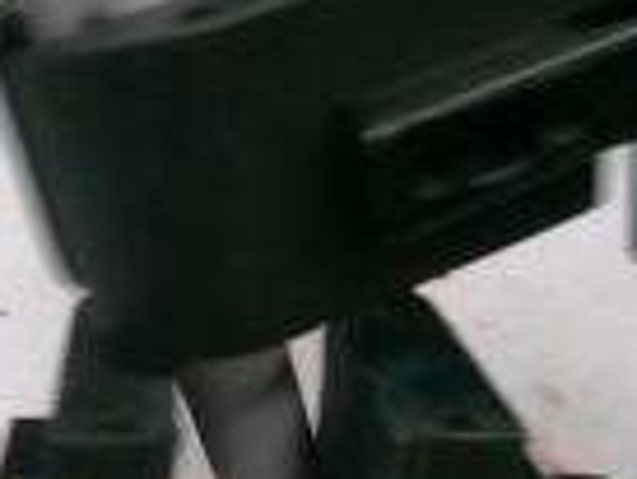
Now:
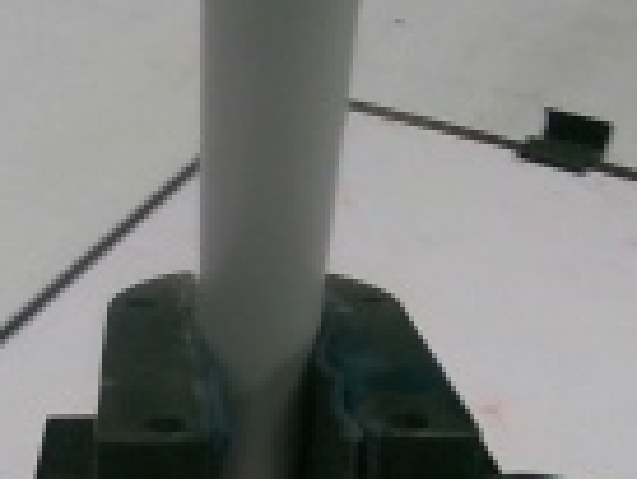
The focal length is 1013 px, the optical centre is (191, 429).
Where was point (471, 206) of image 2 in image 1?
out of view
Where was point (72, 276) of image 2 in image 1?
out of view
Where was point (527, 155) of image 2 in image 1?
out of view
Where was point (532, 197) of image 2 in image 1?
out of view
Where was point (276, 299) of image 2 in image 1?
moved
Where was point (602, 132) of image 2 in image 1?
out of view
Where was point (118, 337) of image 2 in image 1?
on the gripper
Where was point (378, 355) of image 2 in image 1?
on the gripper
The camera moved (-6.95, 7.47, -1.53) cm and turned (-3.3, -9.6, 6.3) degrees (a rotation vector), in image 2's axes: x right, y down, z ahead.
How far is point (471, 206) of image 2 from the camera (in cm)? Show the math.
Same point in image 1: out of view, so can't triangulate
Depth ≈ 22.2 cm
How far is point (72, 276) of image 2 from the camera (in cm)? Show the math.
Same point in image 1: out of view, so can't triangulate
Depth ≈ 21.5 cm
